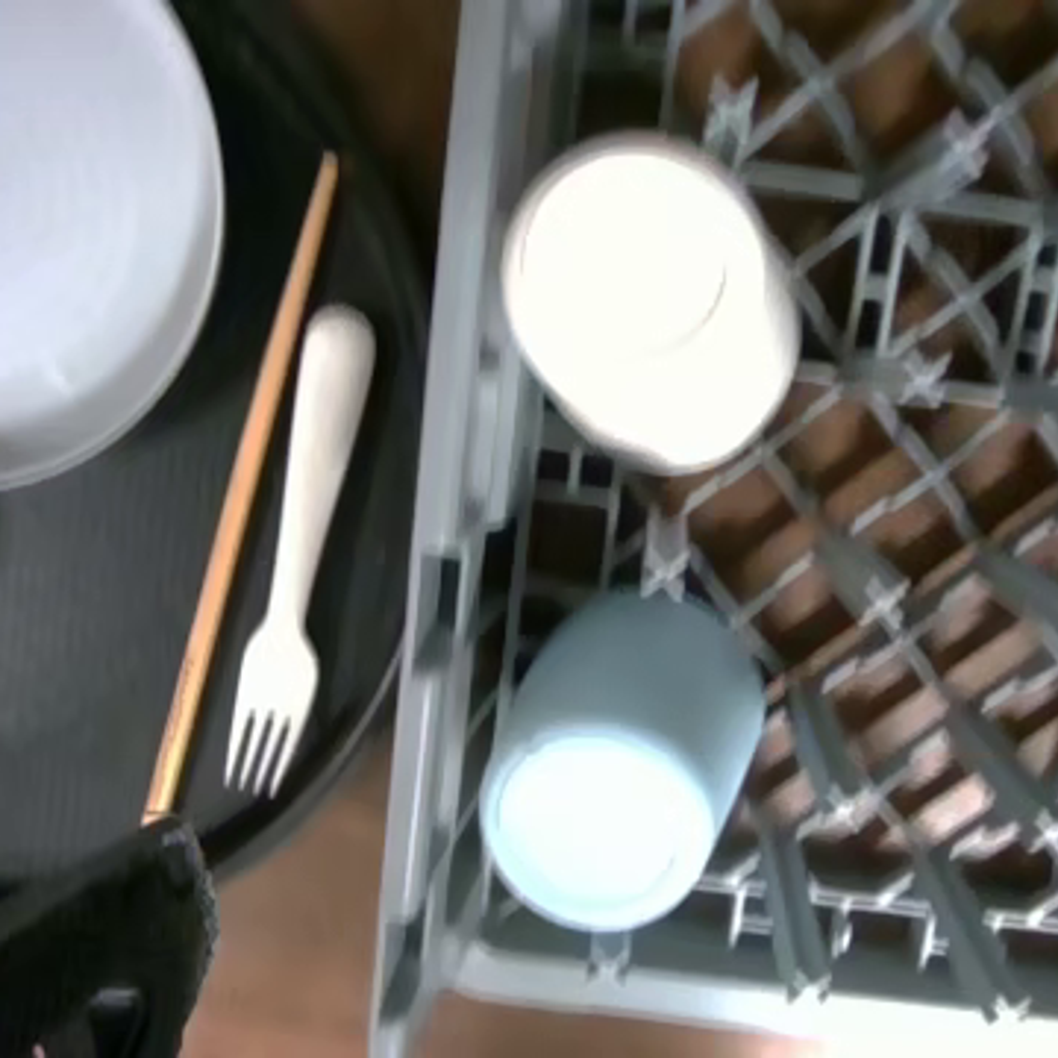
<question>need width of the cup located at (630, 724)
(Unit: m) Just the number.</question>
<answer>0.059</answer>
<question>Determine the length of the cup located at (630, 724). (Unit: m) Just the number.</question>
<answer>0.097</answer>
